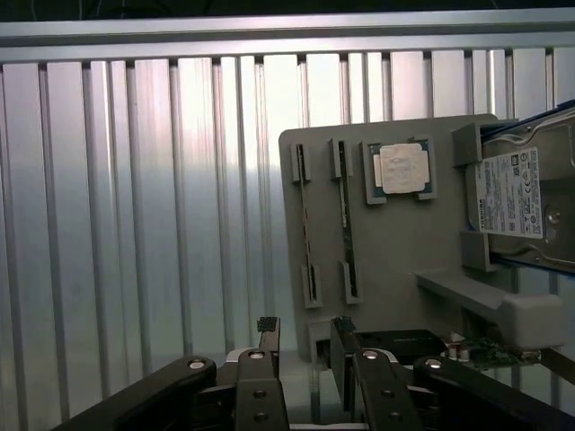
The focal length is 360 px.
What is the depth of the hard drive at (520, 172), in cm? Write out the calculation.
Actual span ≈ 10.3 cm
Endpoints: (520, 122), (520, 262)
Span in pixels = 262 − 122 = 140 px
Distance = focal length × actual span / span in pixels = 360 × 10.3 / 140 = 26.5 cm
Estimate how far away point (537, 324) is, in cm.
19.3
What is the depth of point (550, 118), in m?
0.222
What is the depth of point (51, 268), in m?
0.326
